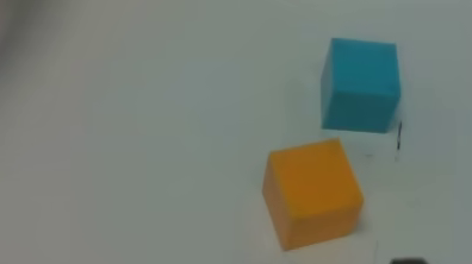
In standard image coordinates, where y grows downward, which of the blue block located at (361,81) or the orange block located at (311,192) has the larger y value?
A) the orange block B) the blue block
A
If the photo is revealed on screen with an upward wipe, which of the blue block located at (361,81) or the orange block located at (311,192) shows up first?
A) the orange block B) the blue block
A
